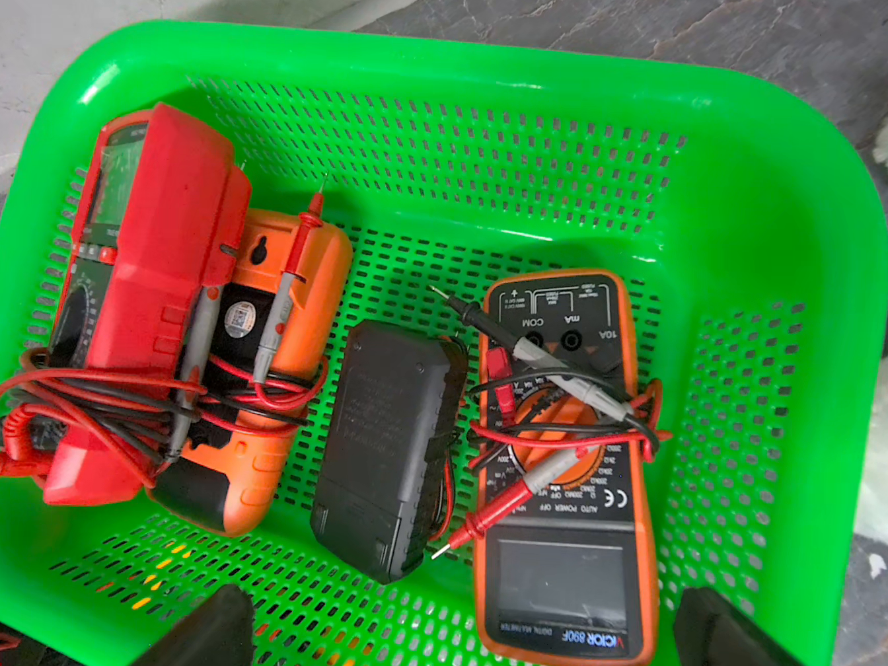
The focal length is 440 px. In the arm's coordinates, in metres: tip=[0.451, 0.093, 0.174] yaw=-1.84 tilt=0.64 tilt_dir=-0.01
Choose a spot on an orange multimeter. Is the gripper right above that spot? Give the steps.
Orange multimeter: at (216, 487)
Where the gripper would land: (521, 509)
Offset right in the image ≈ -0.157 m
Offset up in the image ≈ 0.005 m
Image right, in the arm's axes = (cos(yaw), sin(yaw)) = (cos(-1.84), sin(-1.84)) = (-0.266, -0.964)
Image up, in the arm's axes = (-sin(yaw), cos(yaw)) = (0.964, -0.266)
Move = offset right × image right + offset up × image up = -0.157 × (-0.266, -0.964) + 0.005 × (0.964, -0.266) = (0.047, 0.150) m
Goal = tip + move = (0.451, 0.093) + (0.047, 0.150) = (0.498, 0.243) m
Distance to move = √(0.047² + 0.150²) = 0.157 m
Lined up (within 0.02 m)? 0.157 ≥ 0.02, so no
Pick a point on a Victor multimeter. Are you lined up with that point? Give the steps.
Victor multimeter: at (564, 561)
Where the gripper would land: (521, 509)
Offset right in the image ≈ 0.019 m
Offset up in the image ≈ -0.020 m
Image right, in the arm's axes = (cos(yaw), sin(yaw)) = (cos(-1.84), sin(-1.84)) = (-0.266, -0.964)
Image up, in the arm's axes = (-sin(yaw), cos(yaw)) = (0.964, -0.266)
Move = offset right × image right + offset up × image up = 0.019 × (-0.266, -0.964) + (-0.020) × (0.964, -0.266) = (-0.024, -0.013) m
Goal = tip + move = (0.451, 0.093) + (-0.024, -0.013) = (0.427, 0.080) m
Distance to move = √((-0.024)² + (-0.013)²) = 0.027 m
Lined up (within 0.02 m)? 0.027 ≥ 0.02, so no
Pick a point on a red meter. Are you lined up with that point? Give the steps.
Red meter: at (163, 206)
Where the gripper would land: (521, 509)
Offset right in the image ≈ -0.152 m
Offset up in the image ≈ 0.124 m
Image right, in the arm's axes = (cos(yaw), sin(yaw)) = (cos(-1.84), sin(-1.84)) = (-0.266, -0.964)
Image up, in the arm's axes = (-sin(yaw), cos(yaw)) = (0.964, -0.266)
Move = offset right × image right + offset up × image up = -0.152 × (-0.266, -0.964) + 0.124 × (0.964, -0.266) = (0.160, 0.114) m
Goal = tip + move = (0.451, 0.093) + (0.160, 0.114) = (0.611, 0.207) m
Distance to move = √(0.160² + 0.114²) = 0.196 m
Lined up (within 0.02 m)? 0.196 ≥ 0.02, so no
